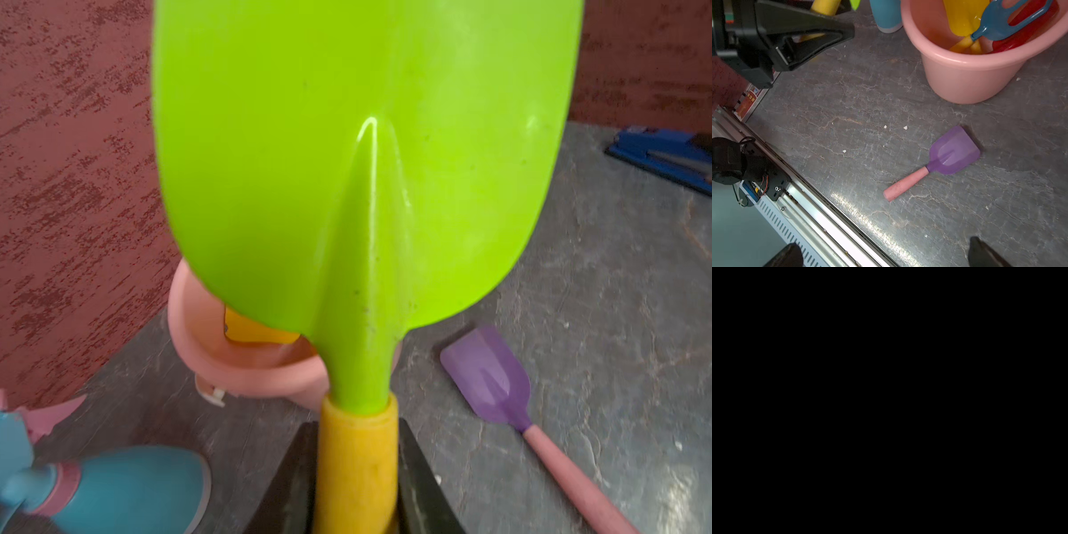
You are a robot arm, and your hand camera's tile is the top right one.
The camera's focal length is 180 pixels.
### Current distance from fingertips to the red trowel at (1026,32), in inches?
14 in

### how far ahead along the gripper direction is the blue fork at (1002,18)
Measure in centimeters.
28 cm

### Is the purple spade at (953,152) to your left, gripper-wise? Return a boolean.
false

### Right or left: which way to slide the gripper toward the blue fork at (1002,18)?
right

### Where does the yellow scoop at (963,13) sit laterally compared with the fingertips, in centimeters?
14 cm to the right

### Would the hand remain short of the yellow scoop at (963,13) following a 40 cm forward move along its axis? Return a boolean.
false

